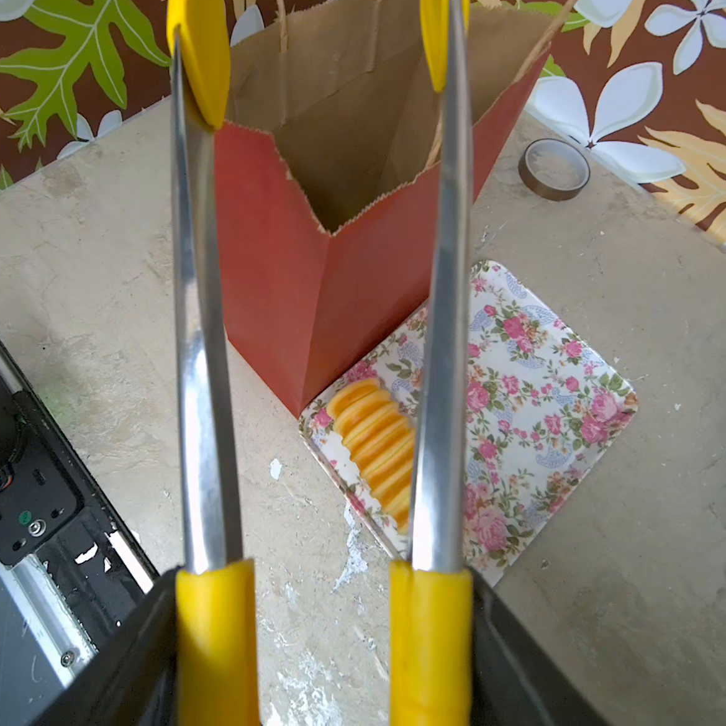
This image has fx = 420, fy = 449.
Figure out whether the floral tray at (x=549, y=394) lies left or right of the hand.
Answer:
For the floral tray at (x=549, y=394), it's right.
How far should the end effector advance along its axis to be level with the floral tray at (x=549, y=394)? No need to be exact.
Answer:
About 31 cm, forward only.
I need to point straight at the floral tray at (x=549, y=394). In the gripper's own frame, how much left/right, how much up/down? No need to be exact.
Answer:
Shift 24 cm to the right and 14 cm down.
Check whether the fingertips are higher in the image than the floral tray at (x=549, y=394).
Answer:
No.
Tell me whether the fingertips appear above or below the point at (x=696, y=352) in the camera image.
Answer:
In the camera image, the fingertips are below the point at (x=696, y=352).
